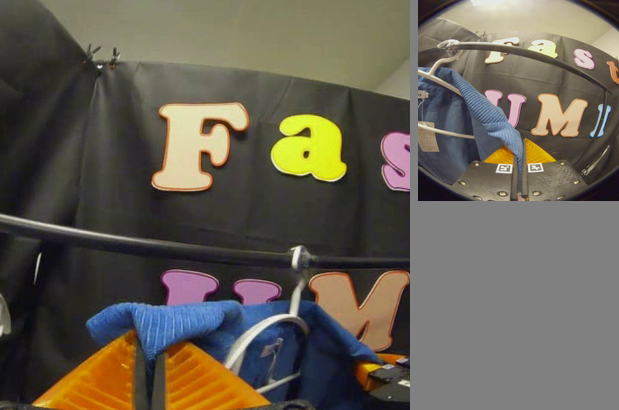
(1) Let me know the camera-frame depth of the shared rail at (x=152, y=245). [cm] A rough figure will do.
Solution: 27 cm
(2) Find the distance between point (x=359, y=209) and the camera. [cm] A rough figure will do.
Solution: 81 cm
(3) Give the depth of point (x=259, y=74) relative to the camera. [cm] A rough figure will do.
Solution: 96 cm
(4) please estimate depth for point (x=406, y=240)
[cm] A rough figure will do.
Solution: 77 cm
